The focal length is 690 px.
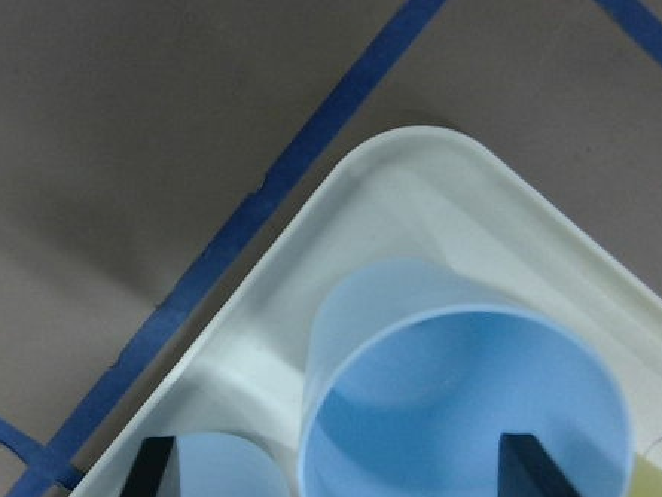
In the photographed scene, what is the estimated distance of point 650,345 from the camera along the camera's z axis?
25.1 cm

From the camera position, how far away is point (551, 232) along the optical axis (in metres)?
0.235

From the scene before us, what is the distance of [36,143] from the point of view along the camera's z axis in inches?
8.29

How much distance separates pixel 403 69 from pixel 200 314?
0.343ft

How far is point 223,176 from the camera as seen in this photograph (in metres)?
0.221

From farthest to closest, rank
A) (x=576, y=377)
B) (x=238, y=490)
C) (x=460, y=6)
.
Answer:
(x=460, y=6) > (x=238, y=490) > (x=576, y=377)

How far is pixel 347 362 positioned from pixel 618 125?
0.457 ft

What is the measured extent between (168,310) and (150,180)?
0.144 ft

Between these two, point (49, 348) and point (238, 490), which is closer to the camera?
point (238, 490)

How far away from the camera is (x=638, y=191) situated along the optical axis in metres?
0.241

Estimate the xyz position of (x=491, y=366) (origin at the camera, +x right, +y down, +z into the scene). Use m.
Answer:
(0.051, 0.038, 0.226)

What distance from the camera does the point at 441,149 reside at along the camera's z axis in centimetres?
22.3

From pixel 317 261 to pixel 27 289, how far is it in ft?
0.314

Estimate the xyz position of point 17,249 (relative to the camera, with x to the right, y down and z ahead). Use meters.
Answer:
(-0.102, 0.000, 0.217)

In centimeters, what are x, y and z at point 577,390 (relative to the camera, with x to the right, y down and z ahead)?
(6.1, 3.5, 17.9)

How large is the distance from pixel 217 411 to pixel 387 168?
0.328 feet

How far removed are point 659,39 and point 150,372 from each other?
0.659 ft

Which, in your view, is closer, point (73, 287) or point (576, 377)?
point (576, 377)

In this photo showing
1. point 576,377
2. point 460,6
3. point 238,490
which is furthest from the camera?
point 460,6

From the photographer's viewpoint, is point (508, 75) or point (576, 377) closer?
point (576, 377)

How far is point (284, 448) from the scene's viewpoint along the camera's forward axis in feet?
0.799

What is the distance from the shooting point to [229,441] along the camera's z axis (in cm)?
22.9

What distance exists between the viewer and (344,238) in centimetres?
22.8
